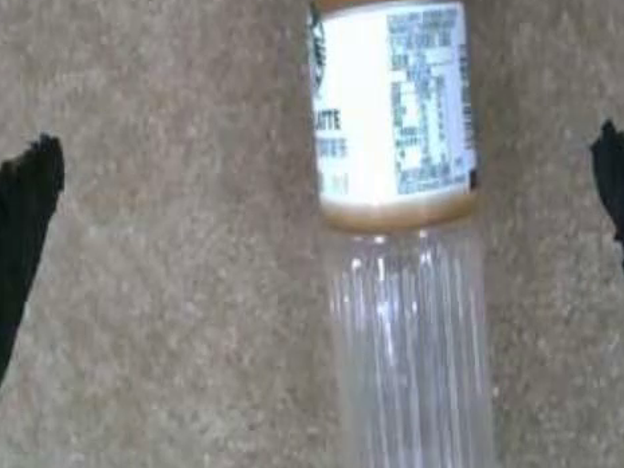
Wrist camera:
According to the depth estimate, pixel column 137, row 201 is 10.6 inches from the camera.
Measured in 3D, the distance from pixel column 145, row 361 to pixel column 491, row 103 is 6.4 inches.
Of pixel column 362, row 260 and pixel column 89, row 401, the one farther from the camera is pixel column 89, row 401.
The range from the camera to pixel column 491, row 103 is 9.5 inches.
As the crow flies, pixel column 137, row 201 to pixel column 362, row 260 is 4.0 inches.
